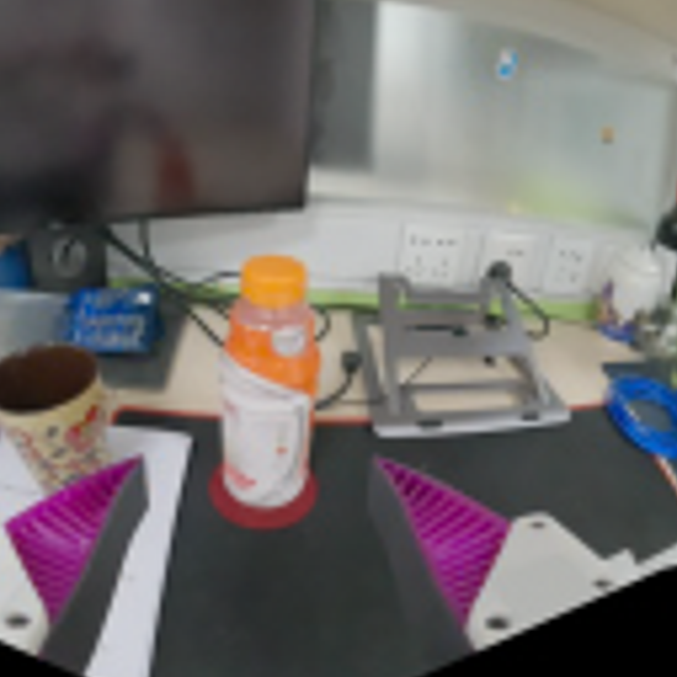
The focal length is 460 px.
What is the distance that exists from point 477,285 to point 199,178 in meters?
0.395

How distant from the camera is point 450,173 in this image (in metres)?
0.568

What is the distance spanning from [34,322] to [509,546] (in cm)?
50.2

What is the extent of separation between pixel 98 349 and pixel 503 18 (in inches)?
24.98

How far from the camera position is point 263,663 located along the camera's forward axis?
0.238 meters

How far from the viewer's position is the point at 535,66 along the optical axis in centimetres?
49.9

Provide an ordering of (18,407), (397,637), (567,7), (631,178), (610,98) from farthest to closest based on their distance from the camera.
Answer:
1. (631,178)
2. (610,98)
3. (567,7)
4. (18,407)
5. (397,637)

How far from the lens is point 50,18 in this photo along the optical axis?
0.291 meters

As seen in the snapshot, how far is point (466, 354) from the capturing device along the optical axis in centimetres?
50.9

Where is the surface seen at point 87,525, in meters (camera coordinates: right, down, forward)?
(-0.061, 0.051, 0.101)

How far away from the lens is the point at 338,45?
1.530 ft

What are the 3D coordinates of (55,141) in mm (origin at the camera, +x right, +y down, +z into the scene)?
(-271, -190, 363)

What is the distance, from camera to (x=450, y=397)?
0.500 m

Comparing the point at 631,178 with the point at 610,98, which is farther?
the point at 631,178

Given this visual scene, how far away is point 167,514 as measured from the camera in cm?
31.9

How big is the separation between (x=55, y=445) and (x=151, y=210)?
282mm

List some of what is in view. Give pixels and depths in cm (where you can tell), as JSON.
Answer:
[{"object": "bottle", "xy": [274, 391], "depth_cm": 28.3}, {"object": "desk", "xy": [615, 487], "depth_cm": 38.7}, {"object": "brown cup", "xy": [45, 407]}, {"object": "monitor", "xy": [71, 87], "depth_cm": 34.1}, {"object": "table", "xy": [295, 605], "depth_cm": 28.1}]

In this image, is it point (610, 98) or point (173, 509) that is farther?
point (610, 98)
